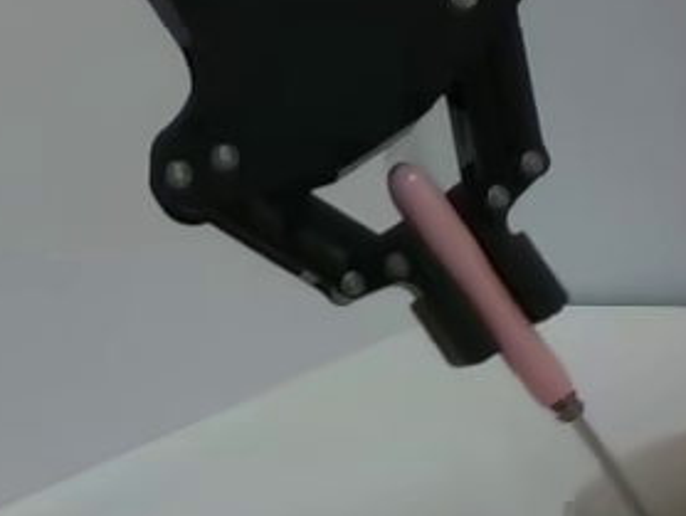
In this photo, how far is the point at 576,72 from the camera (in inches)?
34.21

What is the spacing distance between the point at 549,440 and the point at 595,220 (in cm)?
23.8

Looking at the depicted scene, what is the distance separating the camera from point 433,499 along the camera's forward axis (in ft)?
2.167

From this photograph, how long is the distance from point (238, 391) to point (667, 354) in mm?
303

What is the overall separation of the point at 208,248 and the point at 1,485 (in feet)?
0.657

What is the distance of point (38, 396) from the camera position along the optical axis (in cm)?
90.7

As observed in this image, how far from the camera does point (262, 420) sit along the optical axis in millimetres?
897

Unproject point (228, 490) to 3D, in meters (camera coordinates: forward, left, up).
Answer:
(0.772, 0.059, -0.121)

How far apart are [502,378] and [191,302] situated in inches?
8.96

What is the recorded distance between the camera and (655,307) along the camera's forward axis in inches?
34.67

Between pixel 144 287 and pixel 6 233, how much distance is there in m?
0.096

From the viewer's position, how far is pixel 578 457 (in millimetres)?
659

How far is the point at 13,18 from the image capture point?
0.900m

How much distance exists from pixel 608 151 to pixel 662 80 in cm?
6.7

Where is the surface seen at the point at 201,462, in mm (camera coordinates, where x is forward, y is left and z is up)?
(848, 81, -117)

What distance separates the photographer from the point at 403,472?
0.710 meters

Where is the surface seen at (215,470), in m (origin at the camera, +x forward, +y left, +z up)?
(0.820, 0.070, -0.118)

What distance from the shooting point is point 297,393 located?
3.096ft
